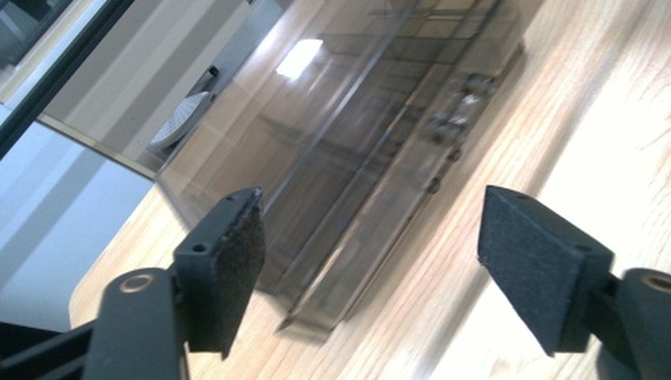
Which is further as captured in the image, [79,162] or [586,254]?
[79,162]

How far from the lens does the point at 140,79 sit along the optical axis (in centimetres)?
126.6

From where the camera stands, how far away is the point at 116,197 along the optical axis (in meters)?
1.28

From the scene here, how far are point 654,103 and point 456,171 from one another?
4.30 inches

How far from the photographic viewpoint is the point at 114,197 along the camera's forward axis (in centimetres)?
127.6

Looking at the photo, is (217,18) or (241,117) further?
(217,18)

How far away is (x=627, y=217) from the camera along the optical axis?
16.9cm

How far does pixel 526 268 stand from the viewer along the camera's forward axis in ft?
0.27

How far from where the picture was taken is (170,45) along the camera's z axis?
1.29 m

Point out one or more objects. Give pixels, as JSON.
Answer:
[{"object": "box", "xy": [348, 133]}]

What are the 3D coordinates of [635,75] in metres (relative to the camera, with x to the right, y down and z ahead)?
(0.175, -0.067, 0.199)

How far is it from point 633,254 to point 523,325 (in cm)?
6.1

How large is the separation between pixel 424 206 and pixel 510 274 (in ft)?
0.48

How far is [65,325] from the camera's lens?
1.31 metres

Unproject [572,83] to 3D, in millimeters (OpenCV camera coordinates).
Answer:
(151, -68, 218)

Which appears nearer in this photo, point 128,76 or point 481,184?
point 481,184

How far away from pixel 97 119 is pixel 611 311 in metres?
1.49

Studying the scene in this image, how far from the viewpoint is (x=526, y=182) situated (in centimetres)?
20.4
